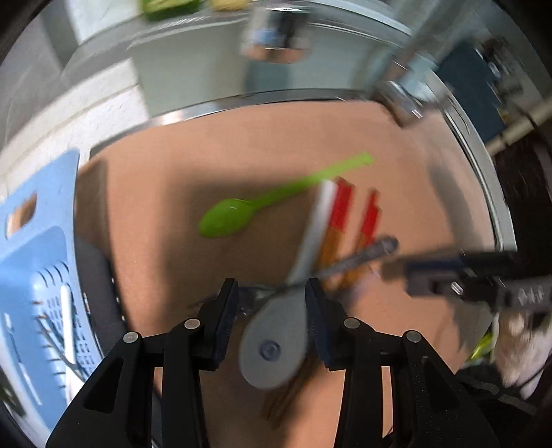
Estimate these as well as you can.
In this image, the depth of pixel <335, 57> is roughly 8.0 inches.
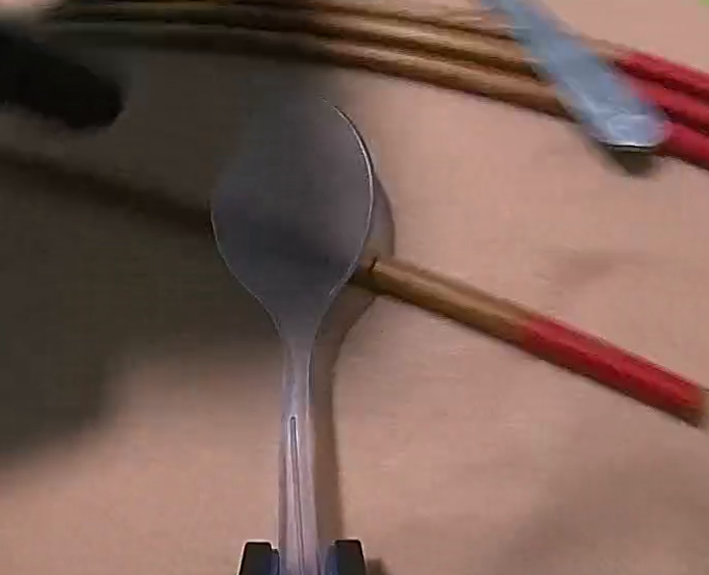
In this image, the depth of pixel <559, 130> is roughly 6.0 inches.
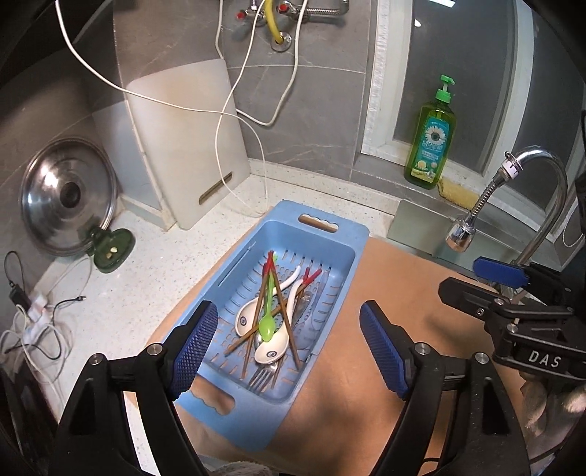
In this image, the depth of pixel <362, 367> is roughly 10.6 inches.
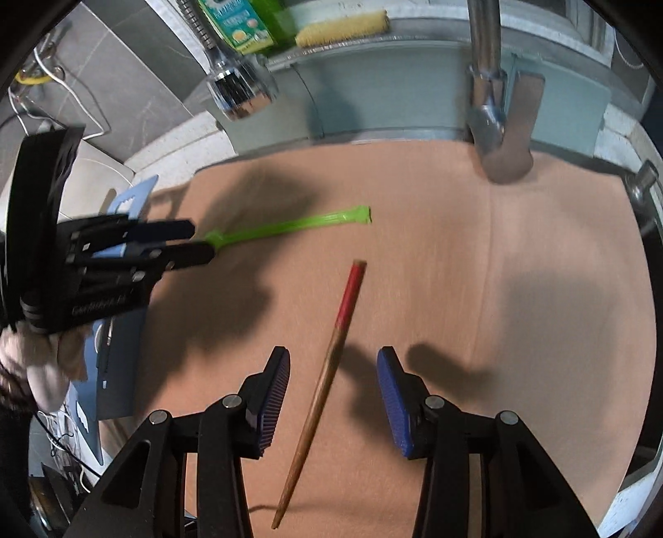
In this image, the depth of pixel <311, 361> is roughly 6.5 inches.
